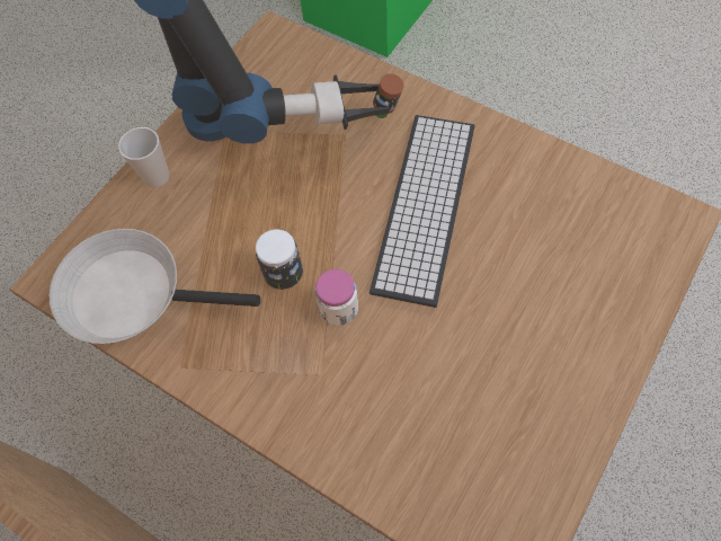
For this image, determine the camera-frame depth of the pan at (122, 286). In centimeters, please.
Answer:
Approximately 135 centimeters
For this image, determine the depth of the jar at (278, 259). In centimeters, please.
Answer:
Approximately 124 centimeters
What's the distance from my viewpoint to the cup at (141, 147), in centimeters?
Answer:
Approximately 143 centimeters
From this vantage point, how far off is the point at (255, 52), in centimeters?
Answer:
Approximately 162 centimeters
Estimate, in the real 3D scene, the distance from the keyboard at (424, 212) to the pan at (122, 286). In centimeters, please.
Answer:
Approximately 61 centimeters
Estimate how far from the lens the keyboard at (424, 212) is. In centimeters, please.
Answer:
Approximately 138 centimeters
